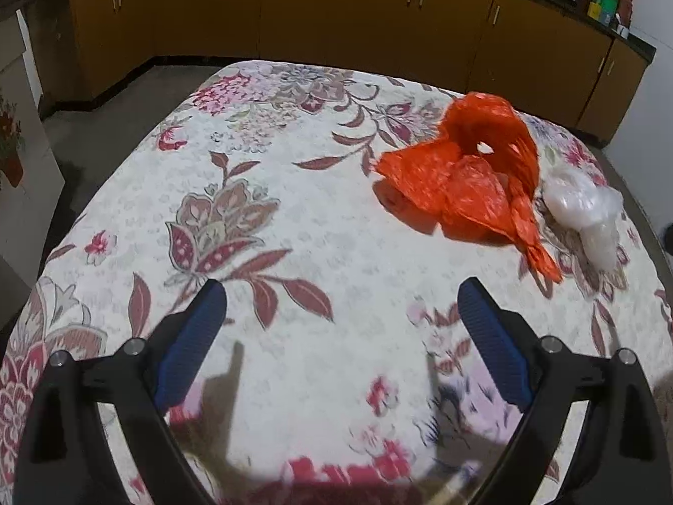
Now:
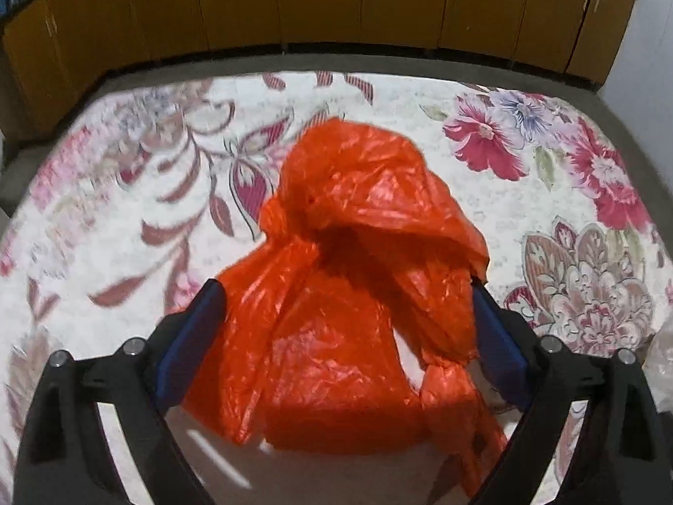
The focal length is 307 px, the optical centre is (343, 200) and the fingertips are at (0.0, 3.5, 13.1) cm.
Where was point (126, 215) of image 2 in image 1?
[316, 127]
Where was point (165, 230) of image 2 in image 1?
[351, 138]
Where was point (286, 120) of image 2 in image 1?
[411, 103]
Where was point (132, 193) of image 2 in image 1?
[317, 117]
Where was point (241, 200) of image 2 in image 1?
[397, 134]
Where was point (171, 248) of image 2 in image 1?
[359, 147]
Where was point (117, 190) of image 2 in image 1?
[303, 113]
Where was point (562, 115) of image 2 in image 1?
[562, 134]
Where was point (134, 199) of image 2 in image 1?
[320, 120]
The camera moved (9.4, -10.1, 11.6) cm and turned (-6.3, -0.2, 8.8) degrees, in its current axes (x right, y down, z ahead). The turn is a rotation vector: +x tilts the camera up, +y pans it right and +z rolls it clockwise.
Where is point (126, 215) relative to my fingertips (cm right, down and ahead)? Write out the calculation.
Same point in image 1: (316, 127)
Lens distortion: too large to triangulate
Estimated depth ≈ 15.1 cm
Right of the camera ≈ -13.1 cm
Down from the camera ≈ 0.9 cm
Offset = (right, down, depth) − fingertips = (-13.1, 0.9, 15.1) − (0.0, 3.5, 13.1) = (-13.1, -2.6, 2.0) cm
Is that point where the fingertips would close? no
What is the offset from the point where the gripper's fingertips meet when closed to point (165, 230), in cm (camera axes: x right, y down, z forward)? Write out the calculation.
Same point in image 1: (351, 138)
Lens distortion: too large to triangulate
Estimated depth ≈ 14.6 cm
Right of the camera ≈ -9.7 cm
Down from the camera ≈ 1.6 cm
Offset = (right, down, depth) − fingertips = (-9.7, 1.6, 14.6) − (0.0, 3.5, 13.1) = (-9.7, -1.9, 1.5) cm
Is that point where the fingertips would close? no
